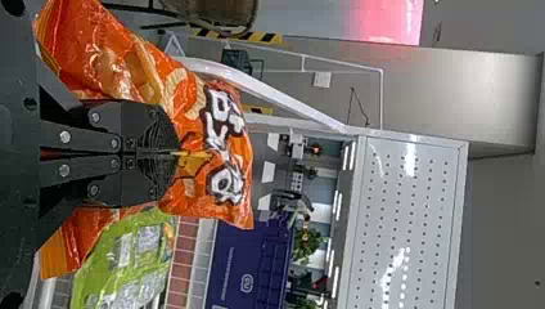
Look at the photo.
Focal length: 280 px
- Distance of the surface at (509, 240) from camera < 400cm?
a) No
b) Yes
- b
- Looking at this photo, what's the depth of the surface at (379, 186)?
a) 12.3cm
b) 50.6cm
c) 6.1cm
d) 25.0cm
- b
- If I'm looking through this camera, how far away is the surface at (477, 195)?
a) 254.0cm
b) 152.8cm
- a
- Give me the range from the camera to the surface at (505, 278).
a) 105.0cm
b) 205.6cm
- b
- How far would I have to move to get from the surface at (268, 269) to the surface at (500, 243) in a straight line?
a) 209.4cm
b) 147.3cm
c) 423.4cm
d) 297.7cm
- a
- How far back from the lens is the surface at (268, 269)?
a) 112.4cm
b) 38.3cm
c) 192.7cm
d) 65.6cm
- a
